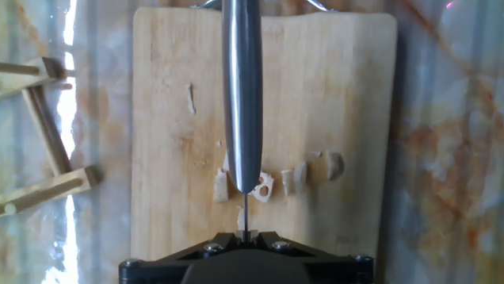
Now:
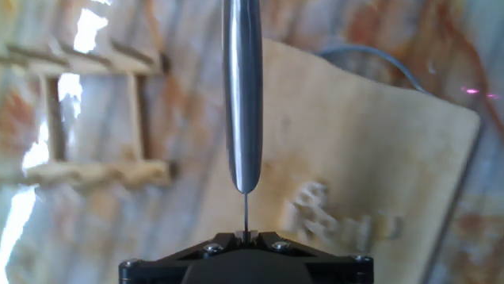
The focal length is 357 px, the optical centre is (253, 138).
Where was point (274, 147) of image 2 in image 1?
[188, 119]
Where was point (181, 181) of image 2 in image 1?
[106, 182]
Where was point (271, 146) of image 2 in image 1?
[184, 119]
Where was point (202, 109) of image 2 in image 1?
[107, 102]
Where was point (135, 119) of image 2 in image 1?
[41, 133]
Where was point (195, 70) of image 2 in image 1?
[87, 64]
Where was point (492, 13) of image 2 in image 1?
out of view
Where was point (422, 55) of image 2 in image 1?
out of view
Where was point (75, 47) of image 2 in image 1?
out of view
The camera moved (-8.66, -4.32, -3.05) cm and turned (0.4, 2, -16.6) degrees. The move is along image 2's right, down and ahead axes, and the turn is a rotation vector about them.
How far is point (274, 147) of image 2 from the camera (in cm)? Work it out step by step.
Match in image 1: (188, 119)
Lens distortion: small
With the camera's turn undone = (188, 119) rotated by (-0.4, -2, 16.6) degrees = (183, 102)
Shift in x = 183 - 274 = -91 px
Pixels from centre = 183 - 253 = -70 px
Depth = (focal length * move right - pixels from centre * move ahead) / shift = (357 * (-8.66) - (-70) * (-3.05)) / (-91) = (-3091.62 - 213.5) / (-91) = -3305.12 / (-91) = 36.3 cm
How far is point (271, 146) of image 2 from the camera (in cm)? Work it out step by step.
Match in image 1: (184, 119)
Lens distortion: small
With the camera's turn undone = (184, 119) rotated by (-0.4, -2, 16.6) degrees = (179, 100)
Shift in x = 179 - 271 = -92 px
Pixels from centre = 179 - 253 = -74 px
Depth = (focal length * move right - pixels from centre * move ahead) / shift = (357 * (-8.66) - (-74) * (-3.05)) / (-92) = (-3091.62 - 225.7) / (-92) = -3317.32 / (-92) = 36.1 cm
